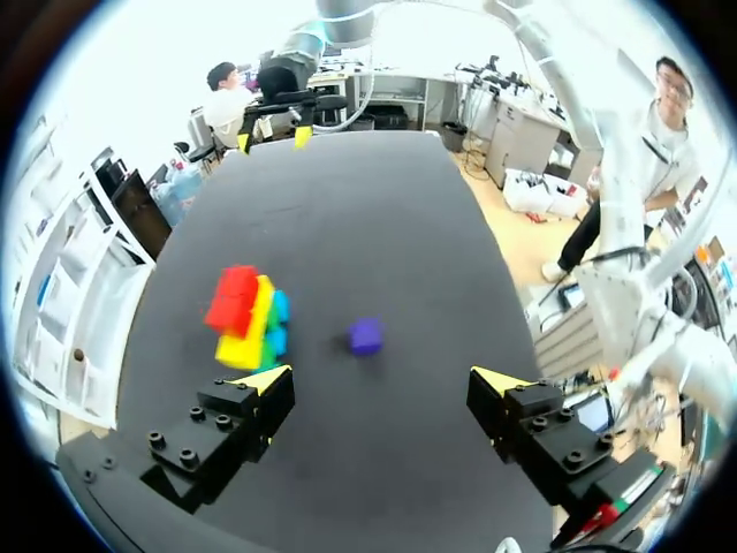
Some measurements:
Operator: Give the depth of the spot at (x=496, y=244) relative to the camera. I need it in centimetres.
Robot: It's about 38.6 cm away.
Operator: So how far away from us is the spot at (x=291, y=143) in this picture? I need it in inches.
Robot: It's roughly 23.8 in from the lens.
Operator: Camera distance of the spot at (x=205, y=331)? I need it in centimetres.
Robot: Looks like 28.3 cm.
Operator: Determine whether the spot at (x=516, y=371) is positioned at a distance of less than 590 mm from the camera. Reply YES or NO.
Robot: YES.
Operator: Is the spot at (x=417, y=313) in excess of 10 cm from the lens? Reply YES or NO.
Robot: YES.
